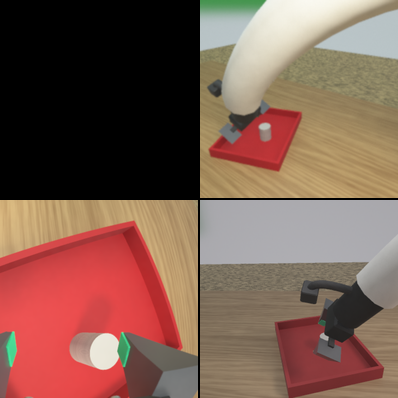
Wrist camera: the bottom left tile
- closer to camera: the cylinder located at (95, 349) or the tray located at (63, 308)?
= cylinder
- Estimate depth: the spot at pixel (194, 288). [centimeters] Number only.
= 38.9
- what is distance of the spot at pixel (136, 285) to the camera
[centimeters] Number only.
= 28.0
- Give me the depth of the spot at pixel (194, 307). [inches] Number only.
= 14.9
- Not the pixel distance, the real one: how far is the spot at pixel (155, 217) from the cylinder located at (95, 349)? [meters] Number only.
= 0.298
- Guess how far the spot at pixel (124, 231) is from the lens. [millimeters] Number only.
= 273
